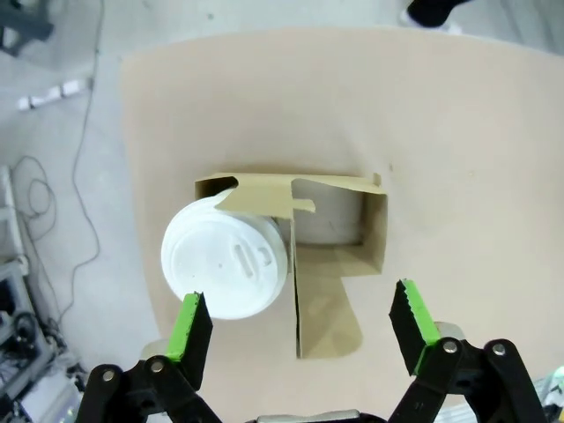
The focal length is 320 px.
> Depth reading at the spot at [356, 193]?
14.5 in
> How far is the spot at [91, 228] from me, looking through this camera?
52.0 in
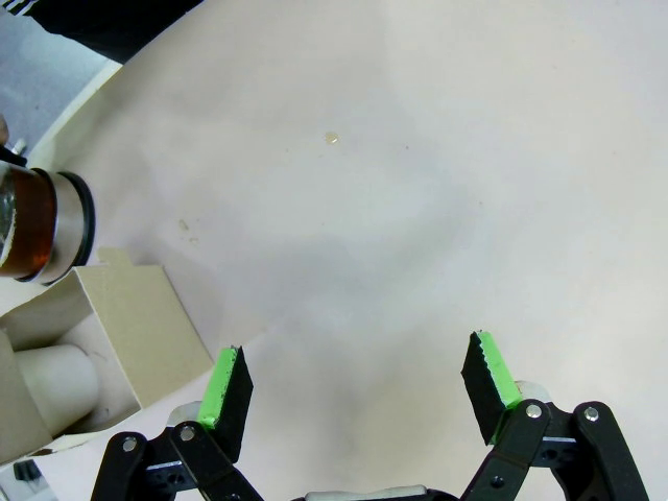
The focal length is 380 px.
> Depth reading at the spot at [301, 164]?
9.6 in
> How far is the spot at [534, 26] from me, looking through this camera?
8.9 in
